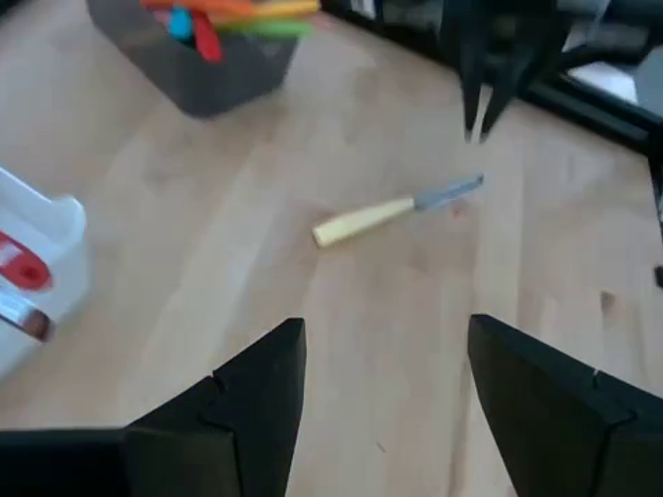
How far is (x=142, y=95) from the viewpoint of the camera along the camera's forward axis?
41.4 cm

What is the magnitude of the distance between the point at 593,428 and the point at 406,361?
296 millimetres

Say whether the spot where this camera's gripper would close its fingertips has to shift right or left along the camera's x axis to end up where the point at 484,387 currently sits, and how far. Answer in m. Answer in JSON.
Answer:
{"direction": "right", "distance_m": 0.020}

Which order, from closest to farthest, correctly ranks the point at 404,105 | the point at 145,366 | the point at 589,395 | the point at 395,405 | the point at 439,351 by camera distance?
the point at 589,395, the point at 145,366, the point at 395,405, the point at 439,351, the point at 404,105

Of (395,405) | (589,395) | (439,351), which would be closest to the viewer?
(589,395)

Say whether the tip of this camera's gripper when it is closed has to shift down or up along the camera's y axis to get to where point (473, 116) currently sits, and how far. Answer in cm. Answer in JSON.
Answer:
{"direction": "up", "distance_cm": 10.8}

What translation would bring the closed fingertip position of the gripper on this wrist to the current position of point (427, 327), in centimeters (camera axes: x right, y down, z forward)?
(6.7, 4.6, 25.9)

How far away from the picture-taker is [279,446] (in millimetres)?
81

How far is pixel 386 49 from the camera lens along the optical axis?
548 millimetres

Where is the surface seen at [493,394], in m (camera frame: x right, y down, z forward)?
(0.033, 0.030, 0.090)

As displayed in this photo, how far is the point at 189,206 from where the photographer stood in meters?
0.369

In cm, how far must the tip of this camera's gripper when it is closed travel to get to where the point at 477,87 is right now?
23.4

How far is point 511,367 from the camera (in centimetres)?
8.2

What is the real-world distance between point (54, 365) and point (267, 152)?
24.1cm

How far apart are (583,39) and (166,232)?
1.073ft

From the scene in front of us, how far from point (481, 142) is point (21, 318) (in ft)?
1.510

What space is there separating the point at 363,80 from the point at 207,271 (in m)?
0.294

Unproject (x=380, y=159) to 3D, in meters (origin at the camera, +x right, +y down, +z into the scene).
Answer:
(0.050, -0.090, 0.452)

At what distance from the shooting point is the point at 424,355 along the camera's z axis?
0.355 m

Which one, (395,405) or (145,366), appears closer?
(145,366)

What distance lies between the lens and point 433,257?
1.333 feet

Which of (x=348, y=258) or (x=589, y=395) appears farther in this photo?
(x=348, y=258)

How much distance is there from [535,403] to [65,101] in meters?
0.439

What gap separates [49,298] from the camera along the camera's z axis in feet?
0.856

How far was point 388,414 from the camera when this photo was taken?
1.059ft

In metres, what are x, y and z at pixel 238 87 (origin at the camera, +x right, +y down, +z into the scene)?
(-0.085, -0.147, 0.412)

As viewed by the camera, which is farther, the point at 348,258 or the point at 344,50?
the point at 344,50
